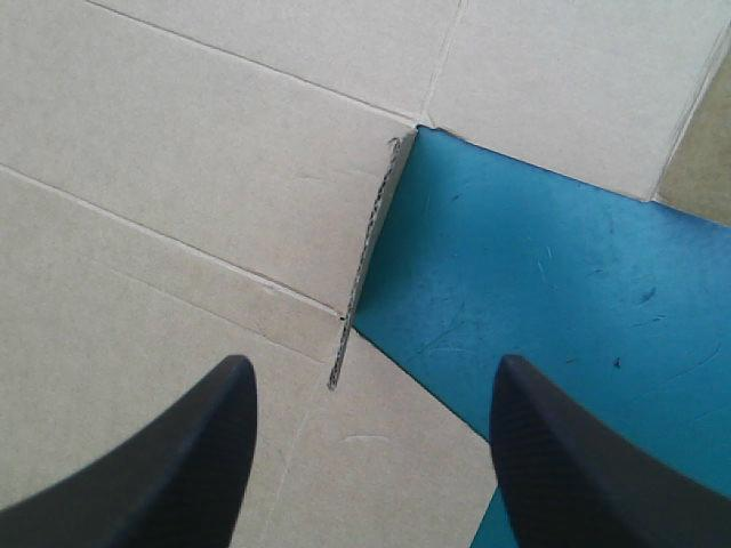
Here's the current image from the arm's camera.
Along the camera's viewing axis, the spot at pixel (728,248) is 23.4 cm out.
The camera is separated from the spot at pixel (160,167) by 29.3 cm.
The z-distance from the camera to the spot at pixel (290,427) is 29.5 cm.
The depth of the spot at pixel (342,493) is 29.3 cm.
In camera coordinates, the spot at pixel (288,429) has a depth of 29.6 cm.
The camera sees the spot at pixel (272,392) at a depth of 29.5 cm.
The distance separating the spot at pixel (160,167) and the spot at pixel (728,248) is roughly 26.5 cm.
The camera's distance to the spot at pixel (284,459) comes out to 29.8 cm.
